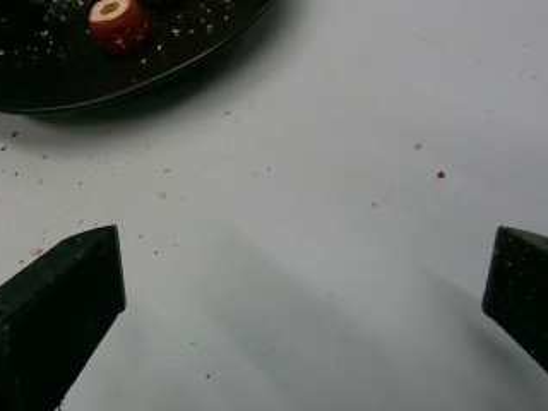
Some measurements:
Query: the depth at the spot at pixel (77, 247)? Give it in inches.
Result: Approx. 3.0 inches.
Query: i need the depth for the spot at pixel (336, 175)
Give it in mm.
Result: Approx. 143 millimeters.
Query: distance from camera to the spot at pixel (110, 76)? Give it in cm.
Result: Approx. 18.5 centimeters.
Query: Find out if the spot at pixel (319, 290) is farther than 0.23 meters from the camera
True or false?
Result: False.
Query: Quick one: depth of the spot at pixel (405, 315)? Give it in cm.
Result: Approx. 11.0 centimeters.
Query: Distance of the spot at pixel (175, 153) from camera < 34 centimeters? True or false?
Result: True.
